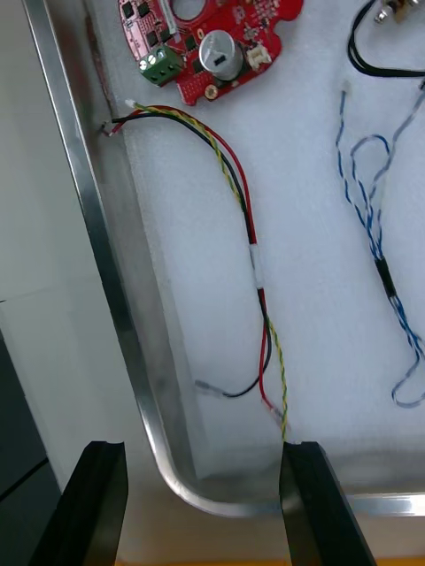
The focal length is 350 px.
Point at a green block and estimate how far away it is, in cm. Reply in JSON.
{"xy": [159, 65], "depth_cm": 16.0}
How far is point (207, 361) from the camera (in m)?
0.20
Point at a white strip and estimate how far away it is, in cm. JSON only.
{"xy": [254, 250], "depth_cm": 18.3}
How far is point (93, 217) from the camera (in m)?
0.17
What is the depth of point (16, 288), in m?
0.23
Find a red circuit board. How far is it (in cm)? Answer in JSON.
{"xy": [250, 24], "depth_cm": 15.2}
